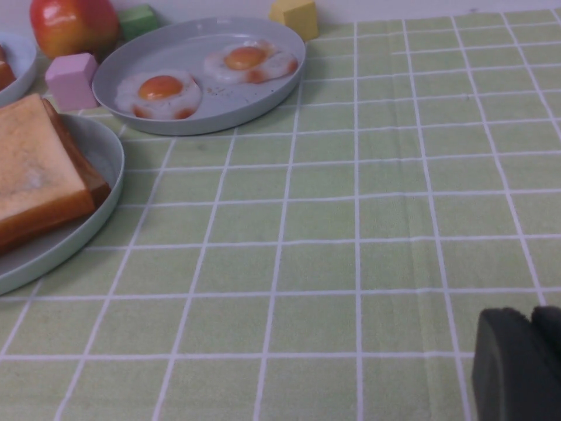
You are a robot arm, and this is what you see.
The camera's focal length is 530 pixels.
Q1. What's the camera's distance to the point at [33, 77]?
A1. It's 53.4 cm away.

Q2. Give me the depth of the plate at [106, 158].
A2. 41.5 cm, roughly.

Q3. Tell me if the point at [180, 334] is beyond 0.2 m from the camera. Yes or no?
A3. Yes

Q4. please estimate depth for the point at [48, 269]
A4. I'd say 33.5 cm.

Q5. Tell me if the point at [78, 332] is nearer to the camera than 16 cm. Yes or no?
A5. No

